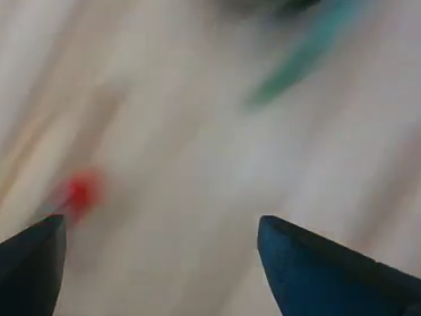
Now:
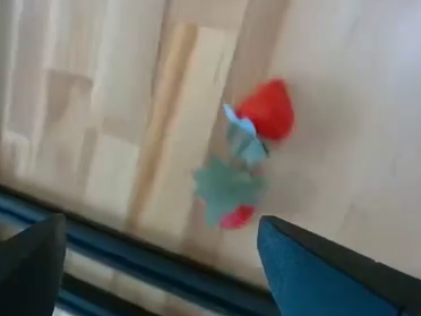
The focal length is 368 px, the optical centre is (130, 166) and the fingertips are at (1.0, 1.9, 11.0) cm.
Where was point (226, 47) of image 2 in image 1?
[70, 134]
